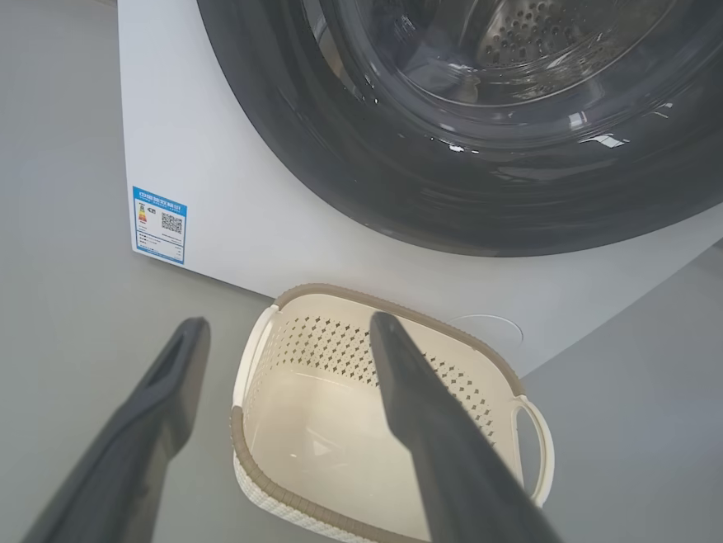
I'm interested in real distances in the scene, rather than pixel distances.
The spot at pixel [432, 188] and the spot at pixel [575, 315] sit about 26.6cm from each other.
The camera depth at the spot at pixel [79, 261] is 48.1cm.
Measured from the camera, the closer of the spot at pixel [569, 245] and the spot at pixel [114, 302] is the spot at pixel [569, 245].
